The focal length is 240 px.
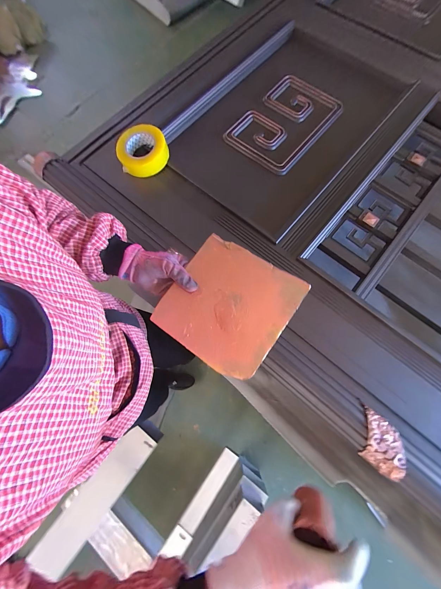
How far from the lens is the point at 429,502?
433 millimetres

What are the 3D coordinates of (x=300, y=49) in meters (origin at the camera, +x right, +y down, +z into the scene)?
(0.261, -0.796, 0.769)

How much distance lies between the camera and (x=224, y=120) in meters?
0.748

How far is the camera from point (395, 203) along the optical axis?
656 mm

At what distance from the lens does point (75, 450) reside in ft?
0.821

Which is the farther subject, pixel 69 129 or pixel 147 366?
pixel 69 129

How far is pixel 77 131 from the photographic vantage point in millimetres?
1476

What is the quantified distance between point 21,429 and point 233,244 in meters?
0.332

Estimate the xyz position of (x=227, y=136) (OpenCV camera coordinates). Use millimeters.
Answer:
(19, -456, 685)

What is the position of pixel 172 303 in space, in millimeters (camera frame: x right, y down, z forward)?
(-75, 13, 370)

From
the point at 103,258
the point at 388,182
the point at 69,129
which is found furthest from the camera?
the point at 69,129

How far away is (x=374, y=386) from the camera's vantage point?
0.503 m

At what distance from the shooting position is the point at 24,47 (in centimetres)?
152.8

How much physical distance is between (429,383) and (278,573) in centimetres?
48.7

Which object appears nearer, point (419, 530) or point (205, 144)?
point (419, 530)

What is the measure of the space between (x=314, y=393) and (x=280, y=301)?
24.5cm

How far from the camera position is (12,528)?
0.196 meters

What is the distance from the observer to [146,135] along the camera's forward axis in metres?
0.617

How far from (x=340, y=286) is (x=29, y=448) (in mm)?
585

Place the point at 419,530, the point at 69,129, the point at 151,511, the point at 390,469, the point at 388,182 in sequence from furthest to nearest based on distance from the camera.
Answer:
the point at 69,129
the point at 151,511
the point at 388,182
the point at 419,530
the point at 390,469

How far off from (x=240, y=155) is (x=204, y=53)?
1.262 ft

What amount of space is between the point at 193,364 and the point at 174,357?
0.490m

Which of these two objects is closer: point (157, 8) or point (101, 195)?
point (101, 195)
